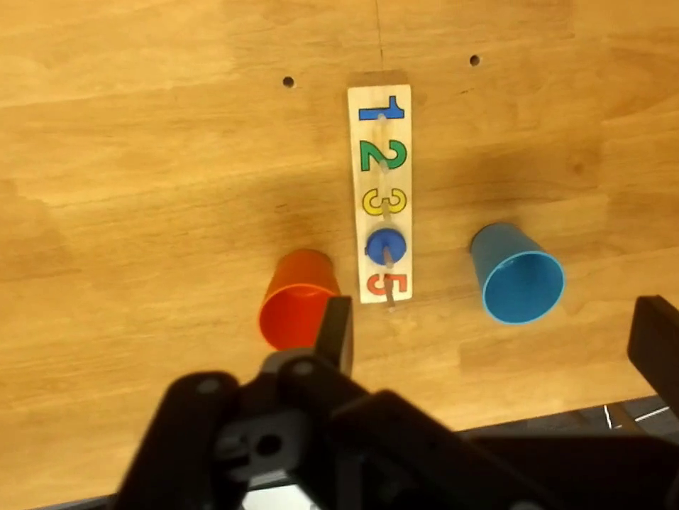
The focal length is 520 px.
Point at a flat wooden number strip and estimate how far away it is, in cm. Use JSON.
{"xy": [383, 190], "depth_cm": 48.7}
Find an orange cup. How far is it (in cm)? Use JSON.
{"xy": [299, 303], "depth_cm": 53.0}
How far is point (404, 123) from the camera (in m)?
0.46
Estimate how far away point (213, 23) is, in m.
0.41
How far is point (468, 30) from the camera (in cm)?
44.0
